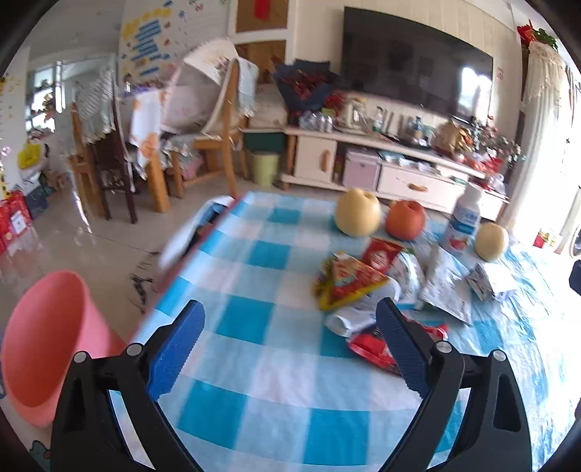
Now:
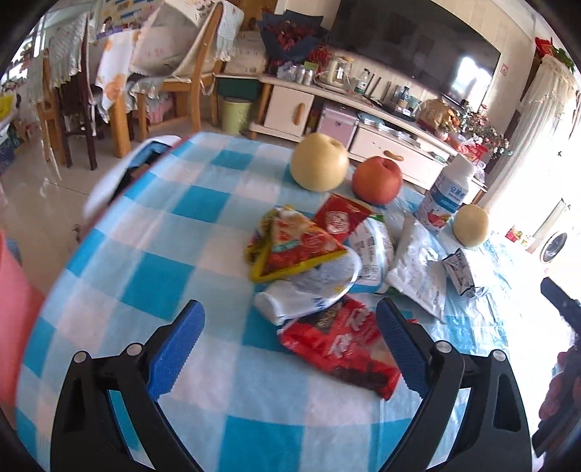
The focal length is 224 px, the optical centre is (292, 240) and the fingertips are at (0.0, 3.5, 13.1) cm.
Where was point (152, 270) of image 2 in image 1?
[239, 308]
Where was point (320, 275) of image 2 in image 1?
[371, 300]
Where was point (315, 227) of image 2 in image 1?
[363, 265]
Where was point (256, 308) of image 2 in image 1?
[328, 327]
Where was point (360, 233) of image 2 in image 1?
[397, 265]
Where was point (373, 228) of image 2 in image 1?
[406, 260]
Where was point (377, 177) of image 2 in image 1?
[404, 218]
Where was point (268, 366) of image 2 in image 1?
[340, 368]
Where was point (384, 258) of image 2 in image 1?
[417, 281]
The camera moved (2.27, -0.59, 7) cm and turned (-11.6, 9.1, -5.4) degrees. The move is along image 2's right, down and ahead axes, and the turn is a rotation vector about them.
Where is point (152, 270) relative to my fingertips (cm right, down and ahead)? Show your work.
Match in image 1: (239, 308)
Lens distortion: too large to triangulate
Depth ≈ 17.3 cm
Right of the camera ≈ -12.7 cm
Down from the camera ≈ 2.7 cm
Offset = (right, down, depth) − fingertips = (-12.7, 2.7, 17.3) − (0.0, 3.5, 13.1) = (-12.7, -0.8, 4.2) cm
Between the fingers? no
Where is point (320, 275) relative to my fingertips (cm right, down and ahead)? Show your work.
Match in image 1: (371, 300)
Lens distortion: too large to triangulate
Depth ≈ 18.6 cm
Right of the camera = (x − centre x) × depth / focal length = (320 − 292) × 18.6 / 224 = 2.3 cm
Down from the camera = (y − centre y) × depth / focal length = (275 − 240) × 18.6 / 224 = 2.9 cm
Offset = (right, down, depth) − fingertips = (2.3, 2.9, 18.6) − (0.0, 3.5, 13.1) = (2.3, -0.6, 5.5) cm
Between the fingers? no
